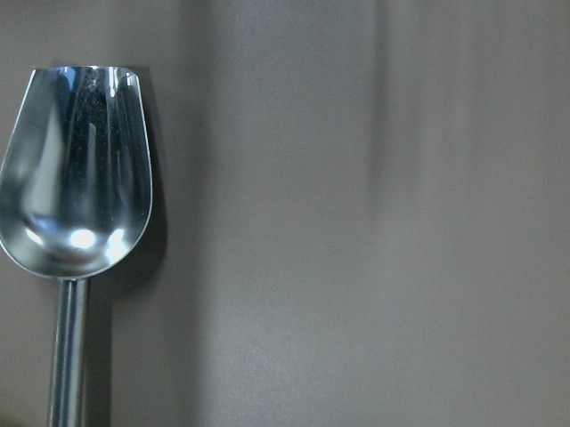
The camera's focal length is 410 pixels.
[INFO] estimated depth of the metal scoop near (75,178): 27 cm
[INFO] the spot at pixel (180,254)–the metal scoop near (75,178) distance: 9 cm
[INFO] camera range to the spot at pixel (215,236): 30 cm
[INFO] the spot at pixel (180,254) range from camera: 30 cm
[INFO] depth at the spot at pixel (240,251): 30 cm
